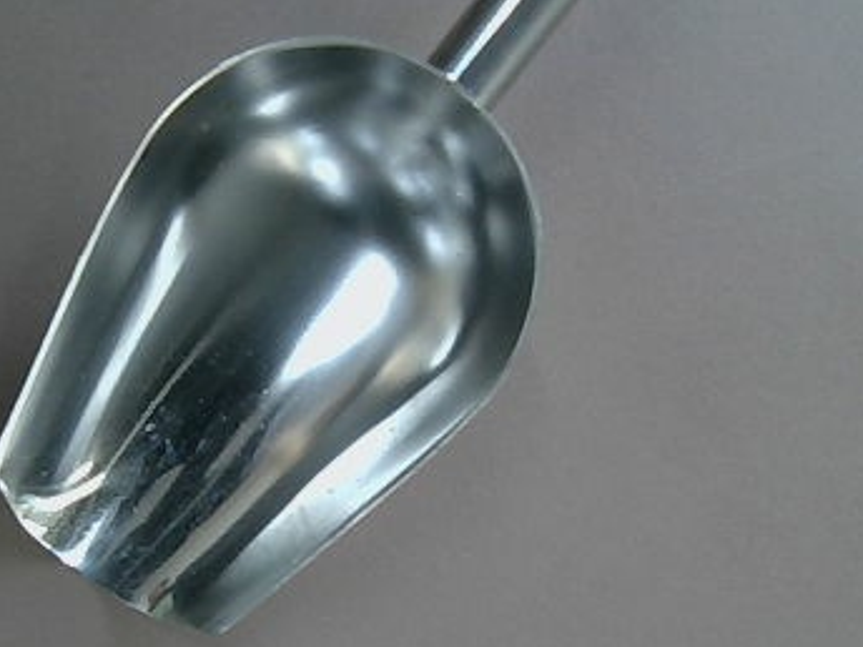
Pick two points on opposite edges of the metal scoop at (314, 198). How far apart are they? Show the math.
Actual size ≈ 9.3 cm
Edge pixels: (159, 121), (529, 306)
Size in pixels = √((529 − 159)² + (306 − 121)²) = 414 px
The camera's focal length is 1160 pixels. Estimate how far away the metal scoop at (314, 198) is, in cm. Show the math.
Depth = focal length × actual size / size in pixels = 1160 × 9.3 / 414 = 26.1 cm
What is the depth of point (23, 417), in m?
0.27
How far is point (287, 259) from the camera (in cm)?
26.9
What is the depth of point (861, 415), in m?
0.32
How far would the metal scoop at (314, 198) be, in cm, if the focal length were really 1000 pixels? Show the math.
Depth = focal length × actual size / size in pixels = 1000 × 9.3 / 414 = 22.5 cm
